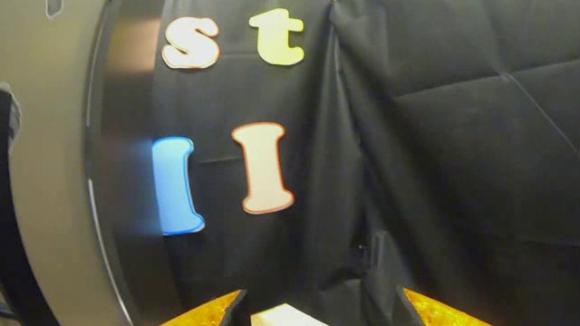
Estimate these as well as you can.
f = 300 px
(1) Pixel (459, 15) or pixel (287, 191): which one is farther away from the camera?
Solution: pixel (287, 191)
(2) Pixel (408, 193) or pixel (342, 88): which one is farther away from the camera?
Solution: pixel (342, 88)
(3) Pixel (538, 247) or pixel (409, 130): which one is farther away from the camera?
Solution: pixel (409, 130)
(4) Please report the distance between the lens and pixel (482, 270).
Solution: 0.474 metres
